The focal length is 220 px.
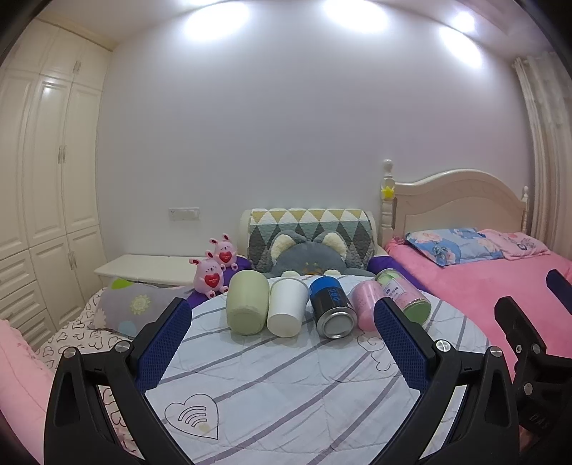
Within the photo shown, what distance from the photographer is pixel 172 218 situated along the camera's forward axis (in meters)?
1.376

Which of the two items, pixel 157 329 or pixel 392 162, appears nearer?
pixel 157 329

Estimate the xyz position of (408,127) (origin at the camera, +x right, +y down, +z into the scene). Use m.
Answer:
(0.798, -0.673, 1.089)

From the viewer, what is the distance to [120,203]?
4.507ft

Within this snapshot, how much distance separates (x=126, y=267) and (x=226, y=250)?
34.26 inches

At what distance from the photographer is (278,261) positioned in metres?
1.017

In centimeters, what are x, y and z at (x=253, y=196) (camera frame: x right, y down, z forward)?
(-16.3, -22.8, 129.3)

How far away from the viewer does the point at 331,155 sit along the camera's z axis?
3.901 feet

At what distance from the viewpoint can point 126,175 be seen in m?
1.303

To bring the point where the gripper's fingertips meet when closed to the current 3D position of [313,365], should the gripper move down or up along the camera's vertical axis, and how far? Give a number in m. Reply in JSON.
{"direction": "down", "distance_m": 0.140}

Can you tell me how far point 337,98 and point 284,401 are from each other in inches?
53.91

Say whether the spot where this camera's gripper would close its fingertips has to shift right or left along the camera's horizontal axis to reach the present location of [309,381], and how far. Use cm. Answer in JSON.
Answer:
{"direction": "right", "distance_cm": 3.6}

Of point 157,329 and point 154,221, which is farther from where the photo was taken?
point 154,221

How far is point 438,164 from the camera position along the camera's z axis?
3.713ft

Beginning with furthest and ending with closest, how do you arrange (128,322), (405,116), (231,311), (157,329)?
1. (405,116)
2. (128,322)
3. (231,311)
4. (157,329)

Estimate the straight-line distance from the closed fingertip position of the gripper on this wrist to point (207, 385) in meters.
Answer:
0.195

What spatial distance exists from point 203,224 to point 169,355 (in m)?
1.370

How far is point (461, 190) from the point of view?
1121 millimetres

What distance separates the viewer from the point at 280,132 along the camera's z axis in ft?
3.851

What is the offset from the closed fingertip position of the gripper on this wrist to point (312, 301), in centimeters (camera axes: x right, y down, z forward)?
(5.4, 7.7, 22.8)

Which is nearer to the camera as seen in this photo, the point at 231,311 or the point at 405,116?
the point at 231,311

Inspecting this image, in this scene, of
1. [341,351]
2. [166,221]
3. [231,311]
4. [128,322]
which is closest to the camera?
[341,351]

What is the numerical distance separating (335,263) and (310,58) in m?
1.215

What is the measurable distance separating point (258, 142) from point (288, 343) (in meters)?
1.144

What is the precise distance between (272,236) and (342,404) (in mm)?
964

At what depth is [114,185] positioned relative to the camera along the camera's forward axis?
1.330 metres

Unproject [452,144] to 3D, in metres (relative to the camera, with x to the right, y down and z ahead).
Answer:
(1.184, -0.626, 1.078)
